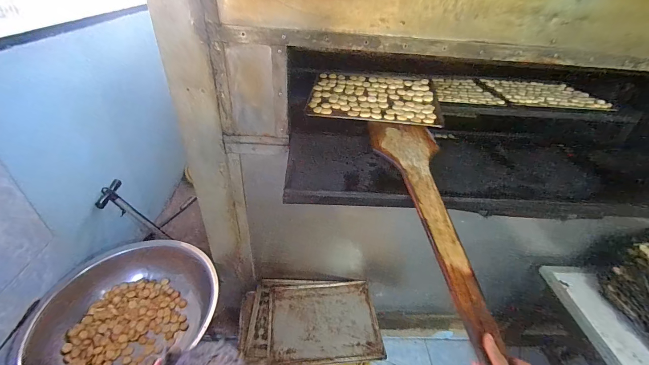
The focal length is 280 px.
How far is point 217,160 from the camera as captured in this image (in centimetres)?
96.1

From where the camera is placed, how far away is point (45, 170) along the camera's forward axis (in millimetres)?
1118

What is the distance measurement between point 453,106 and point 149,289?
4.939ft

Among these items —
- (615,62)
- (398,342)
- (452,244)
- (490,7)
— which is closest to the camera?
(452,244)

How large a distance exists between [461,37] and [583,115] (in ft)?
2.549

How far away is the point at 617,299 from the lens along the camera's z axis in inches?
43.03

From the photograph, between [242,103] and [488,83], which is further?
[488,83]

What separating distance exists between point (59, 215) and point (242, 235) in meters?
0.801

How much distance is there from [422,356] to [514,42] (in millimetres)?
1603

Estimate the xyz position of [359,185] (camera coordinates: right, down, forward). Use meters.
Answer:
(0.093, 0.008, 0.744)

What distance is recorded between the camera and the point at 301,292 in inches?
51.10

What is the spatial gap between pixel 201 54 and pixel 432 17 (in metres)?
0.593

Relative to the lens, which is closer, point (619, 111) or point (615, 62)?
point (615, 62)

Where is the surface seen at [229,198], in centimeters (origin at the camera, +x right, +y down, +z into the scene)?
(-35.6, 5.9, 106.1)

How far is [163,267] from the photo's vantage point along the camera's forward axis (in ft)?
4.423

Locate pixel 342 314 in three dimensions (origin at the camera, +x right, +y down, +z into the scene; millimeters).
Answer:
(77, 567, 1217)

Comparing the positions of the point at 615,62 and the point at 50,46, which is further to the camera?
the point at 50,46

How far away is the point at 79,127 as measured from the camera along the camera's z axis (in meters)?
1.226

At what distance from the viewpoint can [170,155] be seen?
6.205ft

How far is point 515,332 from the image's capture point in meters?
1.672

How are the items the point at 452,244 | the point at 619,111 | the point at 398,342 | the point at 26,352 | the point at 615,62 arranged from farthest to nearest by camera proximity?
the point at 398,342 → the point at 619,111 → the point at 26,352 → the point at 615,62 → the point at 452,244

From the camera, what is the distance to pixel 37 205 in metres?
1.103

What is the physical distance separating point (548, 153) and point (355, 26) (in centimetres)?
70.8
